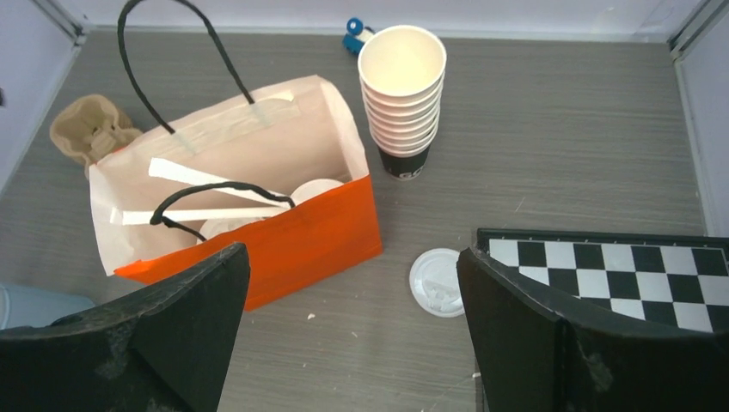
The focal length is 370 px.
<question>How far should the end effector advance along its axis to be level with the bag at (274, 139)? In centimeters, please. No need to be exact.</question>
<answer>It's 22 cm.</answer>
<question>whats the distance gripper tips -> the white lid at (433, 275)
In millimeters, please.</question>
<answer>Something like 377 mm.</answer>
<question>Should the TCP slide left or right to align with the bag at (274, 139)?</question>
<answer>Left, as far as I can tell.</answer>
